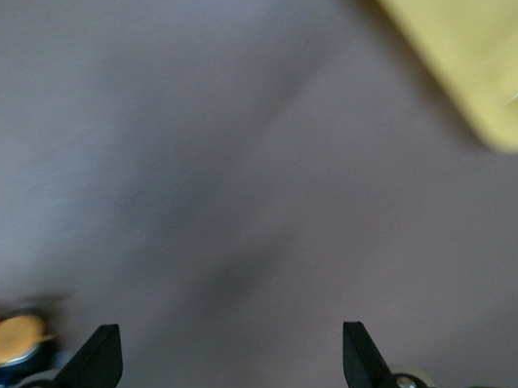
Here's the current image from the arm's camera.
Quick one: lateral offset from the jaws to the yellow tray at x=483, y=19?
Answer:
Right 0.151 m
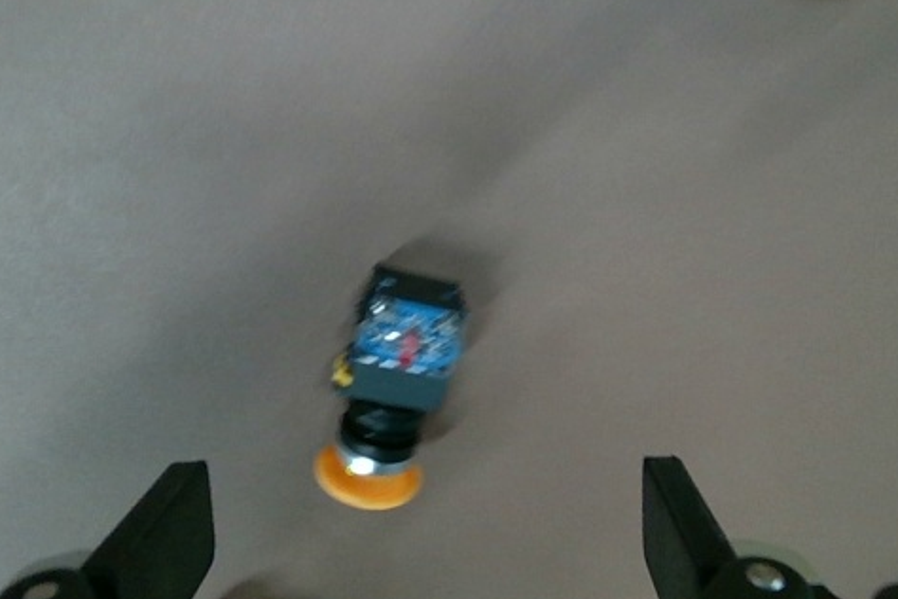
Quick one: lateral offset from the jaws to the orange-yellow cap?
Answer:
Left 0.028 m
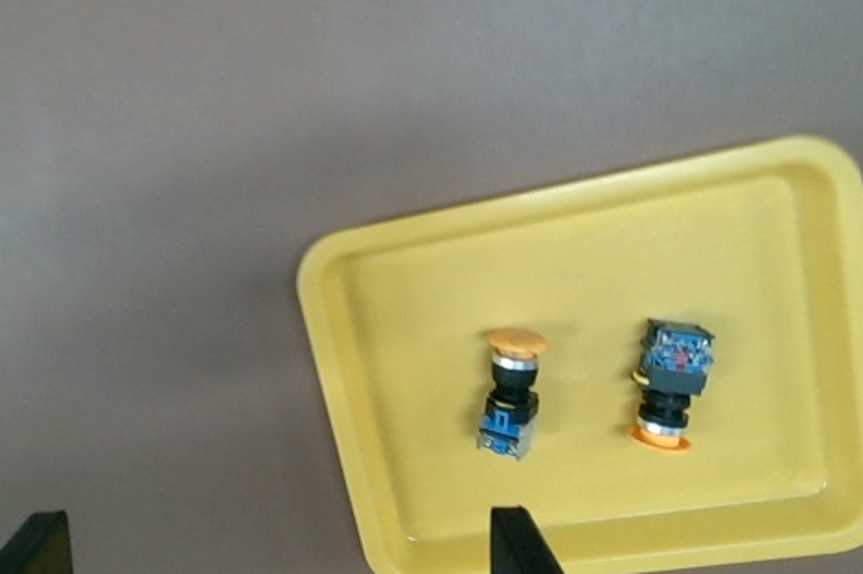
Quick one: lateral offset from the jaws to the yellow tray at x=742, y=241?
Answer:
Right 0.271 m
